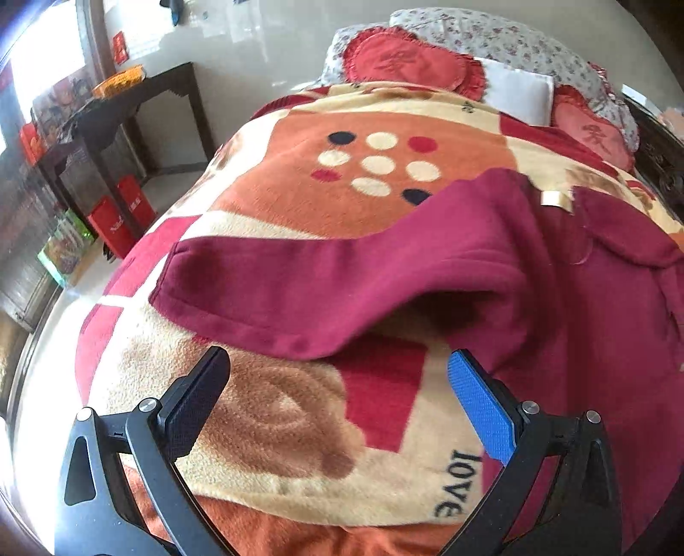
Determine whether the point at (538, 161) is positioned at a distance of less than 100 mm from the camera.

No.

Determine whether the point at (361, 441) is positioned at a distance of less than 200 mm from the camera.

Yes.

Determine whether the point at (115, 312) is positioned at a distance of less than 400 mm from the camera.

Yes.

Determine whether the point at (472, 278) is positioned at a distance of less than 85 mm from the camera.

No.

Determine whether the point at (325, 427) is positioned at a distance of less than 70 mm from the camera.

No.

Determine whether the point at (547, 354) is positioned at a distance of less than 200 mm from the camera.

Yes.

